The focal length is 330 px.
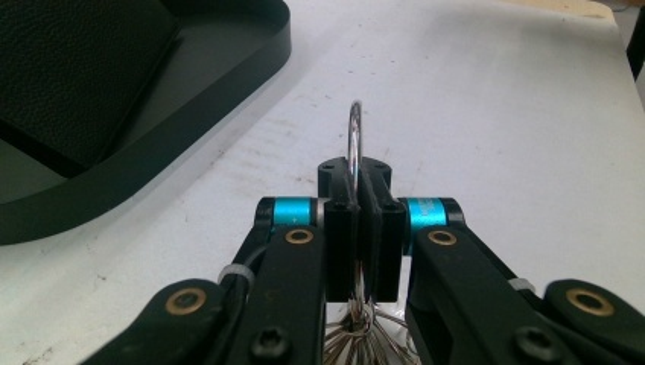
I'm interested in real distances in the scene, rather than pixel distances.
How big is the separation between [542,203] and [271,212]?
0.174 m

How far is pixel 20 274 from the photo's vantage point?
159mm

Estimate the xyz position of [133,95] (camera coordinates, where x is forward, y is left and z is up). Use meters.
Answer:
(0.236, 0.136, 0.063)

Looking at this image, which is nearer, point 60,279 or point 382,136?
point 60,279

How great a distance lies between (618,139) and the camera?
22.7 cm

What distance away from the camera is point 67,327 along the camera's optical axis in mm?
143

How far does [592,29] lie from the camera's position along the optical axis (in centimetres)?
33.7

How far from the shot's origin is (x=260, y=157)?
0.212 meters

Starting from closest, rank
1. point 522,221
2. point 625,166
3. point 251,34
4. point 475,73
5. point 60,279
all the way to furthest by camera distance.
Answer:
point 60,279 < point 522,221 < point 625,166 < point 475,73 < point 251,34

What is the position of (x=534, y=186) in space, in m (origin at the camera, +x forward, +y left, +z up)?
(0.199, -0.128, -0.002)

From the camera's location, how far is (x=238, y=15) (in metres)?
0.332

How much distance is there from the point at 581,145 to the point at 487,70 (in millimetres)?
99

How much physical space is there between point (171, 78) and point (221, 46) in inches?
2.42

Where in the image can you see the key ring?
[355,143]

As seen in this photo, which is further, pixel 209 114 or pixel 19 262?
pixel 209 114

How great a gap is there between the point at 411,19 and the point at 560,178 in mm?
232

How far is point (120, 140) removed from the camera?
0.220 metres

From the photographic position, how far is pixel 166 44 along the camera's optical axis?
28.4 centimetres
